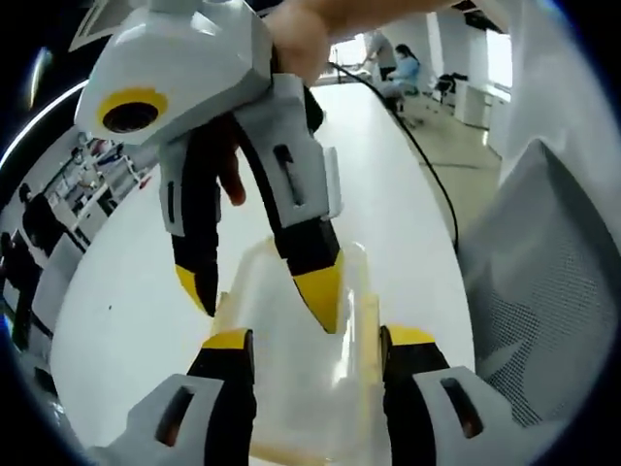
Given 10cm, is the point at (325,195) nearer the camera than that? Reply YES or NO.
Answer:
YES
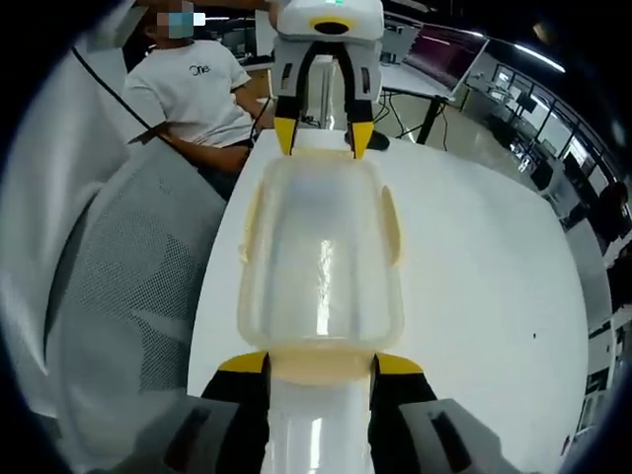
Given 30cm, is the point at (245,137) nearer the camera than that? Reply YES or NO.
Answer:
NO
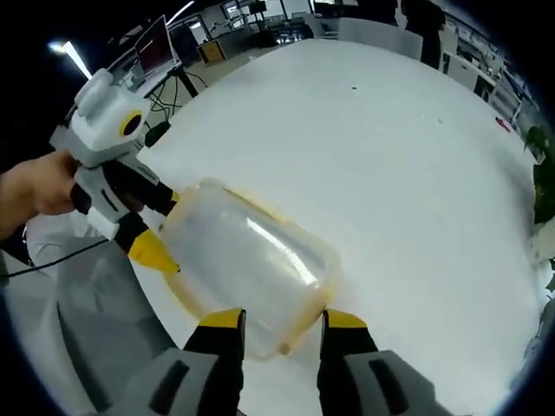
Given 9cm, is the point at (404,152) nearer the camera than that? Reply YES or NO.
Answer:
NO
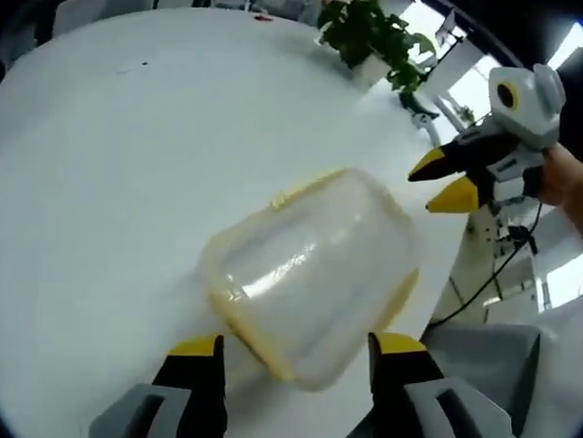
Given 11cm, is the point at (325,407) nearer the camera than that? Reply YES or NO.
Answer:
NO
